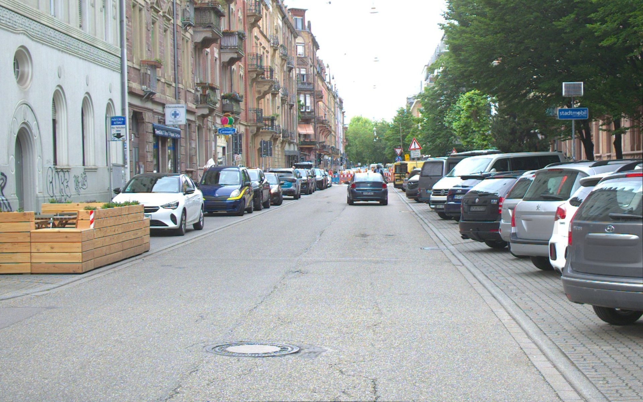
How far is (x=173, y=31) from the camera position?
4563 cm

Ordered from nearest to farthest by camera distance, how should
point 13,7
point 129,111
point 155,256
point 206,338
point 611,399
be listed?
1. point 611,399
2. point 206,338
3. point 155,256
4. point 13,7
5. point 129,111

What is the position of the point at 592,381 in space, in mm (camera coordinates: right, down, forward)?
(2008, 1349, 8446)

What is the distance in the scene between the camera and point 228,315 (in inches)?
471

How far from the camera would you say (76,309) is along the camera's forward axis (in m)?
12.4

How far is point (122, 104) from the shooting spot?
36615 millimetres

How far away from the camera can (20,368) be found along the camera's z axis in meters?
8.70

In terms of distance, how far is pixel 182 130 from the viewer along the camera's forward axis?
46167 millimetres

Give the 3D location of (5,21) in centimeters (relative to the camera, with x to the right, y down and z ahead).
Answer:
(-691, -383, 2525)

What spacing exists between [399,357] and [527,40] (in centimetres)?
2876

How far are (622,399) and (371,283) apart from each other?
7.70m

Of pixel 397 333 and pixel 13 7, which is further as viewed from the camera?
pixel 13 7

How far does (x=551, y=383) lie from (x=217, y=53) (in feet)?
166

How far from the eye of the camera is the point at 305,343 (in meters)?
10.0

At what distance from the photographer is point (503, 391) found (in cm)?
820

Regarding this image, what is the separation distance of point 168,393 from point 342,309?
495 cm

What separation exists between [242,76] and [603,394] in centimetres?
6061

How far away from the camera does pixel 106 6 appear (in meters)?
34.5

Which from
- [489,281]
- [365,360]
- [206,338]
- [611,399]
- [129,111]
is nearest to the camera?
[611,399]

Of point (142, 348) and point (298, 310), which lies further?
point (298, 310)

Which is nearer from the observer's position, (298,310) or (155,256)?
(298,310)

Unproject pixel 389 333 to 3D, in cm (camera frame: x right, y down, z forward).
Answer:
(67, 129, 1094)

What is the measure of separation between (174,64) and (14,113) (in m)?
20.1
